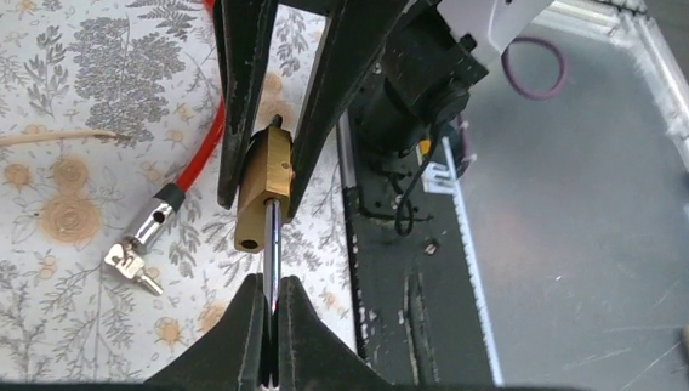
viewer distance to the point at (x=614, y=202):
654 mm.
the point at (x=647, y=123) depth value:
770 mm.
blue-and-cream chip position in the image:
No blue-and-cream chip in view.
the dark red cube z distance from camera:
No dark red cube in view.
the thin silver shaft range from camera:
136 mm.
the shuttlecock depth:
No shuttlecock visible.
